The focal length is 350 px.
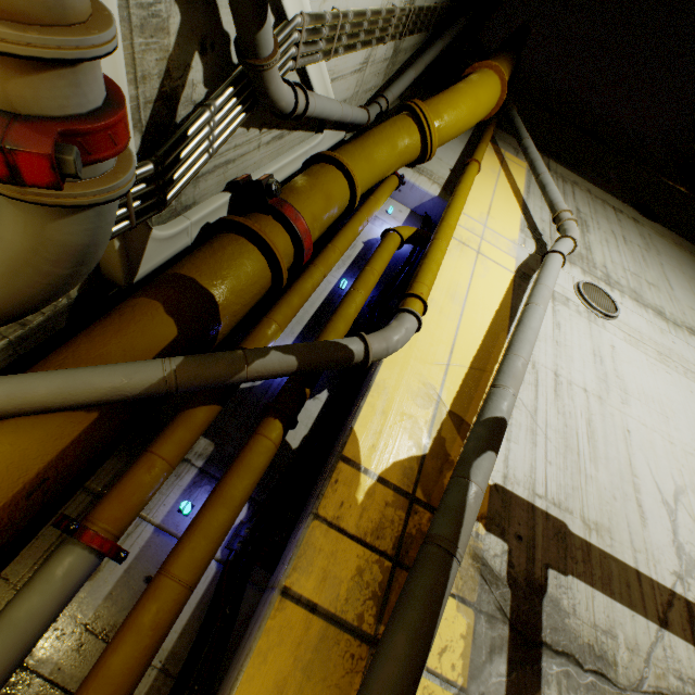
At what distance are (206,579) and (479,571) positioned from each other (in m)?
1.96

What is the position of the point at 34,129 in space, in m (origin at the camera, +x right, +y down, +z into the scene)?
(-1.09, -0.76, 1.21)

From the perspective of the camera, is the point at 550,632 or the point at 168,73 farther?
the point at 550,632

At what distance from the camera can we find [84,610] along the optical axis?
2.10 meters

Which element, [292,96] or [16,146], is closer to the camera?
[16,146]

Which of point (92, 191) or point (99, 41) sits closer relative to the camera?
point (99, 41)

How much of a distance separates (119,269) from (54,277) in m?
0.99

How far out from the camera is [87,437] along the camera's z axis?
212cm

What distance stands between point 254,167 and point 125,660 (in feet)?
14.1

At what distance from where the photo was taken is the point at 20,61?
1.13 meters

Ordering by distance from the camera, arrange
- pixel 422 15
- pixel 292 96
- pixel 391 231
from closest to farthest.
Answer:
pixel 292 96 → pixel 391 231 → pixel 422 15

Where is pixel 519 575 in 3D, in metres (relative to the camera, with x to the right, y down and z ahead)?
(1.33, 1.75, 2.68)

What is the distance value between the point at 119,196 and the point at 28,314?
3.27 ft

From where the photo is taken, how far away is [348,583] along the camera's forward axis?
2.25 m

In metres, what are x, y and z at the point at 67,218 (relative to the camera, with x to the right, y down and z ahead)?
(-1.28, -0.59, 1.59)

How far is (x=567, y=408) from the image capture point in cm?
399

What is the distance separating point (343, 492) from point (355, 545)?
353 mm

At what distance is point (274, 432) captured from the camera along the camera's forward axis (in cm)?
270

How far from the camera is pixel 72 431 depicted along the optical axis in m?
2.05

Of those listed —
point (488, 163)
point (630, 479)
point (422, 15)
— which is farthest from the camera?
point (488, 163)

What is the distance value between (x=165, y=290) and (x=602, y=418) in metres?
4.82

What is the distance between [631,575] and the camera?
302 cm

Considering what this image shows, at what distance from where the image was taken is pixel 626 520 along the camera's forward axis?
132 inches
